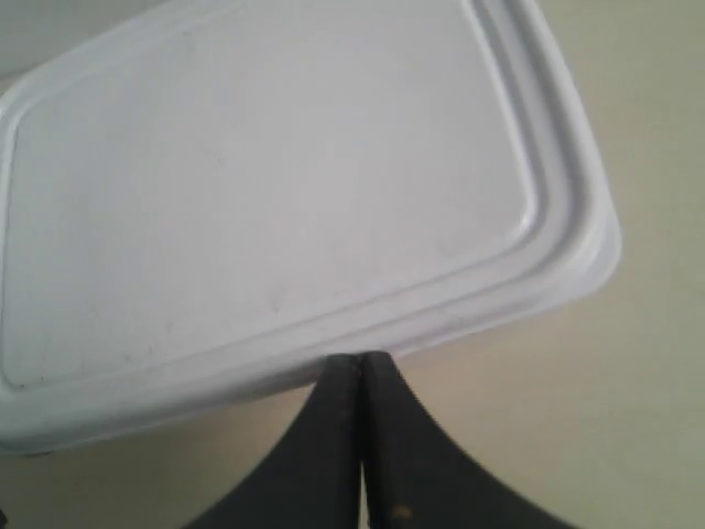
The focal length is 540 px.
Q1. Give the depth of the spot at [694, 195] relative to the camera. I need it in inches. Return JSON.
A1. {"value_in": 6.9}

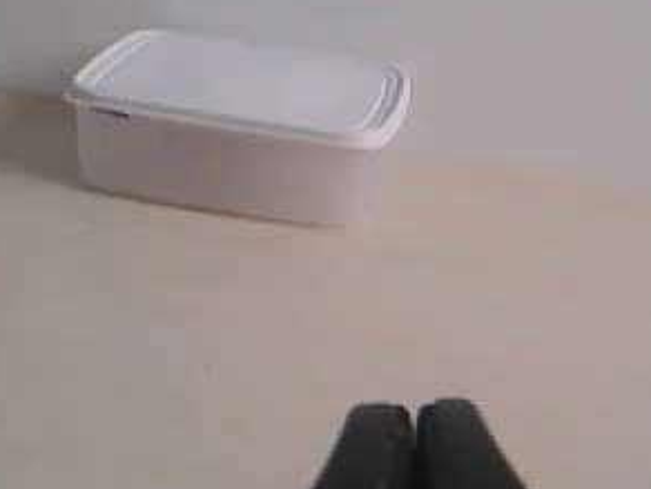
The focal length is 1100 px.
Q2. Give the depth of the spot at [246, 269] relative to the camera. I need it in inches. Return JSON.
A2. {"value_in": 23.1}

